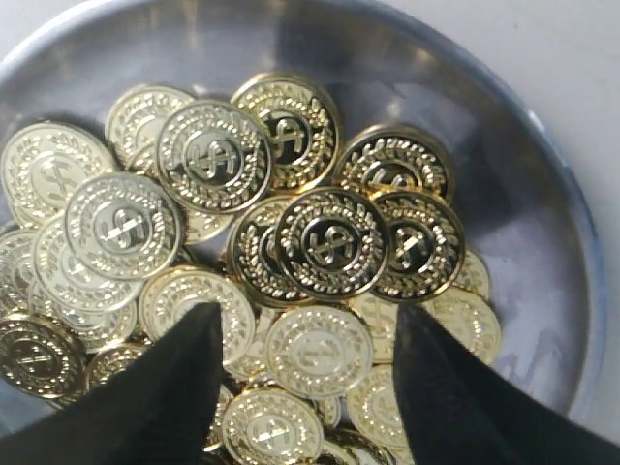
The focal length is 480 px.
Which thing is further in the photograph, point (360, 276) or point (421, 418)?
point (360, 276)

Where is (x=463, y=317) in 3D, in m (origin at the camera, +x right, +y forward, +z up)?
(0.047, 0.146, -0.032)

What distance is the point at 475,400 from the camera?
7.6 centimetres

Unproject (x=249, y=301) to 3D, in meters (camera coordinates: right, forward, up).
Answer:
(-0.018, 0.148, -0.028)

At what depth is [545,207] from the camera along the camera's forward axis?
0.13 metres

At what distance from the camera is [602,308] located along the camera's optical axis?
0.440 ft

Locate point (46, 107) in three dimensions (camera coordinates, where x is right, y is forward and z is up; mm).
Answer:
(-73, 135, 29)

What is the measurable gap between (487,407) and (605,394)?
0.11 meters

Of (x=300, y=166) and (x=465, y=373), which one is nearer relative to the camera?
(x=465, y=373)

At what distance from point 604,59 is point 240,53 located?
95mm

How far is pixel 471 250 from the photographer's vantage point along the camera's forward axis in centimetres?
14.1

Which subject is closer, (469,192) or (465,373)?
(465,373)

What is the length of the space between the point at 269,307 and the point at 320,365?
0.03 m

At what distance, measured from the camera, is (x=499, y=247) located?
13.9 cm

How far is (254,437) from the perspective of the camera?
160 millimetres

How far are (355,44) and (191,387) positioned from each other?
0.09 meters

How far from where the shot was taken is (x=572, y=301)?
0.14m

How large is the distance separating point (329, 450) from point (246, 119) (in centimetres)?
11.1

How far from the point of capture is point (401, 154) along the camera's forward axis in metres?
0.13

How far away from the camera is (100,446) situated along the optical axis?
0.199ft
